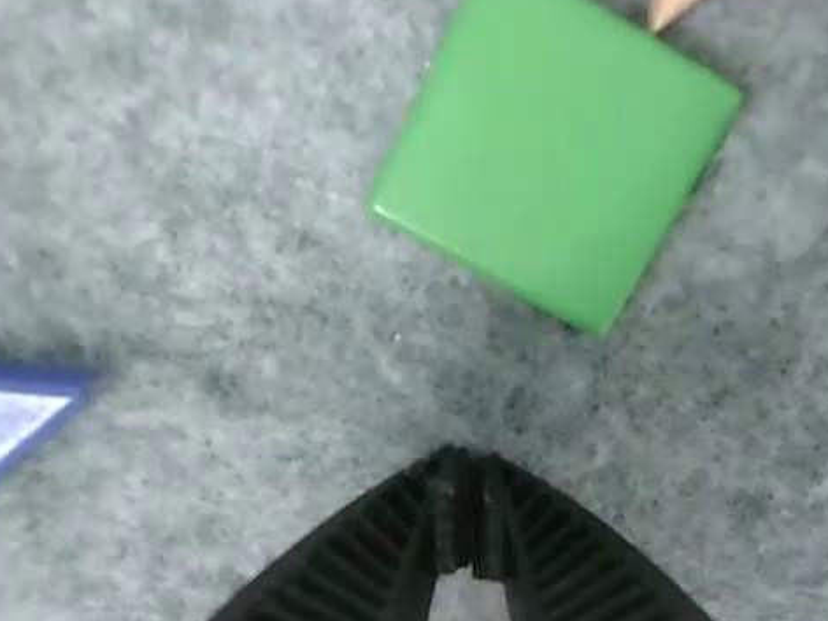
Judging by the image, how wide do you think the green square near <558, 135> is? 3.5 centimetres
